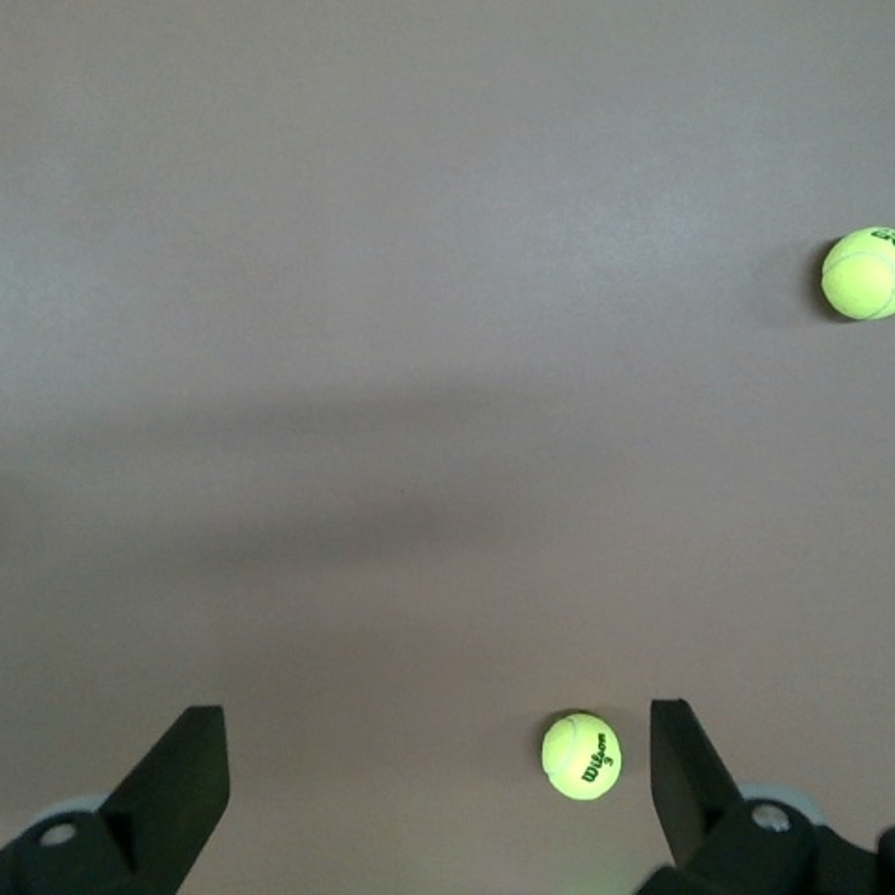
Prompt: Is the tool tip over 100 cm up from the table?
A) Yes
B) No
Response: B)

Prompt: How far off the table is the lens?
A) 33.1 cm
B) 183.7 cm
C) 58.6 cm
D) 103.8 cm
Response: C)

